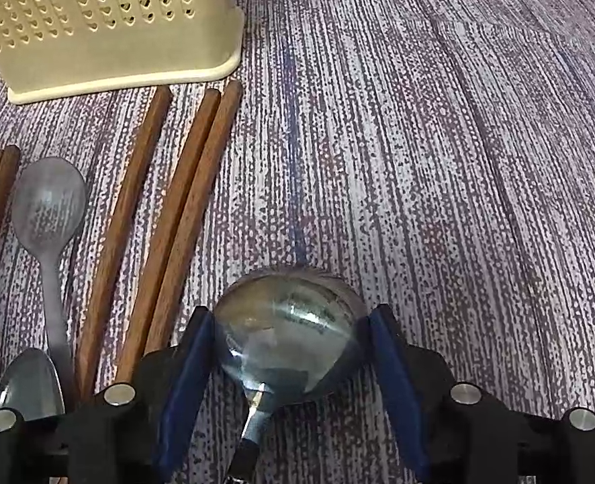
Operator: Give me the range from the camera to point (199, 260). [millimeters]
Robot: 138 mm
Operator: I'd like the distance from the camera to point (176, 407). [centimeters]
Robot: 7.9 cm
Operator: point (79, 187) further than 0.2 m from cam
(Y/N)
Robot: N
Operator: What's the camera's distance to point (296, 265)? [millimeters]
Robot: 125 mm
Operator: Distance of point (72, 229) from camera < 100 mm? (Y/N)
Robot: N
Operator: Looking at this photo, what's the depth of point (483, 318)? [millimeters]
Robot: 128 mm
